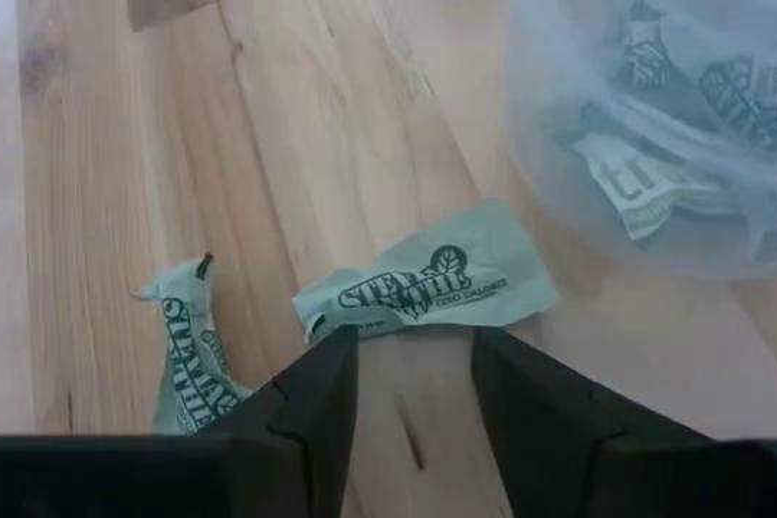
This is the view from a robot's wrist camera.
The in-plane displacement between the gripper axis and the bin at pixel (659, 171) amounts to 5.1 centimetres right and 3.9 centimetres up.
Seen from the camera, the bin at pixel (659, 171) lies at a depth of 10.0 centimetres.
